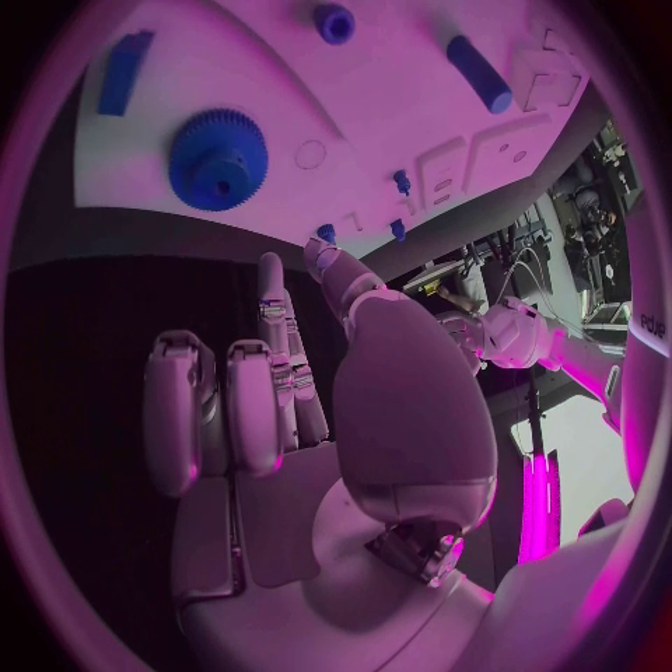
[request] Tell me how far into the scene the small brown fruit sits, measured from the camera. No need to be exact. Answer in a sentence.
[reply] This photo doesn't show any small brown fruit.
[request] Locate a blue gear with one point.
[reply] <219, 158>
